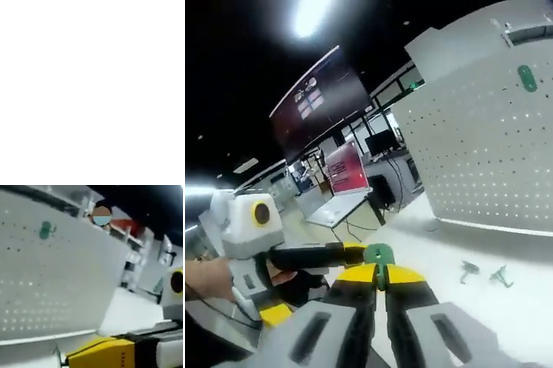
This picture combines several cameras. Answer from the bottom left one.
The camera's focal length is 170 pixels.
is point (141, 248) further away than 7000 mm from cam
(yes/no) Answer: no
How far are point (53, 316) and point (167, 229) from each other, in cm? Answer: 506.2 cm
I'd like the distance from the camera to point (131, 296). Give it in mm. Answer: 1826 mm
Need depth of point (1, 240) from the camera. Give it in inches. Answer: 12.1 in
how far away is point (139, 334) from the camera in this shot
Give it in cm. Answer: 13.8 cm
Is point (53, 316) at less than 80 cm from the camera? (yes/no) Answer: yes
